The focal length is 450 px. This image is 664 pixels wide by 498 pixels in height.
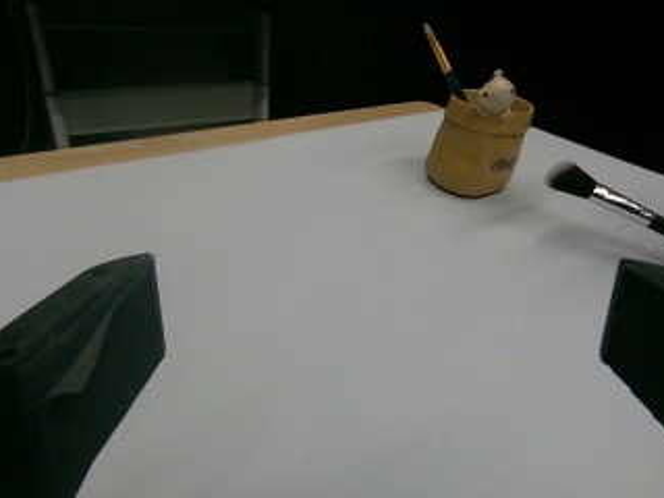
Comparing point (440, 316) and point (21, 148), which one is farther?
point (21, 148)

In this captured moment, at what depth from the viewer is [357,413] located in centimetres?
20.4

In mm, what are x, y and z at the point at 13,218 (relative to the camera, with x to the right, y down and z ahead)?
(-214, -20, 303)

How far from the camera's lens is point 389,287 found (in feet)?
0.937

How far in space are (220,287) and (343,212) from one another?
5.08 inches

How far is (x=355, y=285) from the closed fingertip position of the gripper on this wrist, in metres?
0.171

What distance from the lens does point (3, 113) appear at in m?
1.430

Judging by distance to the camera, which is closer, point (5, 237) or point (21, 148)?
point (5, 237)

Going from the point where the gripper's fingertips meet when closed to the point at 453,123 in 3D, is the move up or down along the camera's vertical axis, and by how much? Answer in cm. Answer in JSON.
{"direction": "up", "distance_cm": 11.5}

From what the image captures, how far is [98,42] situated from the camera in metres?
1.447

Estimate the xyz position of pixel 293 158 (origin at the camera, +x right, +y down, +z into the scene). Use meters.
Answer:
(-0.037, -0.088, 0.439)

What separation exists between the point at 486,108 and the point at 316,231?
16.8 cm

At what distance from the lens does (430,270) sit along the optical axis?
0.305 meters

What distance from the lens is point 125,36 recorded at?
148.3 centimetres

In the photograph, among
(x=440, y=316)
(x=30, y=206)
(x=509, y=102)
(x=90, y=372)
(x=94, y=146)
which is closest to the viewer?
(x=90, y=372)

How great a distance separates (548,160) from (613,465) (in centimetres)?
38.8

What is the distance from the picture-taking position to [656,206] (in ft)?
1.418

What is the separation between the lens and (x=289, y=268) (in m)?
0.291

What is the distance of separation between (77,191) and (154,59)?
1.433 metres

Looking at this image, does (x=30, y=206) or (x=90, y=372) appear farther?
(x=30, y=206)

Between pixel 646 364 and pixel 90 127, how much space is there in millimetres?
1791

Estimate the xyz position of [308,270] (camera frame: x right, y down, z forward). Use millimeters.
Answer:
(-15, 14, 290)

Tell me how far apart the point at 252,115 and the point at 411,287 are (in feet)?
5.604

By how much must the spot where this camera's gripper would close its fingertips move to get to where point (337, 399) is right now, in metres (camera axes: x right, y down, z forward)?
(-0.008, 0.063, 0.097)

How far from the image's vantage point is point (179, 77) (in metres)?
1.639

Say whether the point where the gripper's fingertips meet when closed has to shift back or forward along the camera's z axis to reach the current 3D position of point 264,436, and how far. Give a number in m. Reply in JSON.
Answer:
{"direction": "forward", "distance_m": 0.077}

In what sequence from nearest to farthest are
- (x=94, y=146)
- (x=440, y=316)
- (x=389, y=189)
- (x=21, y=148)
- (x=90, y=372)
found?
(x=90, y=372) < (x=440, y=316) < (x=389, y=189) < (x=94, y=146) < (x=21, y=148)
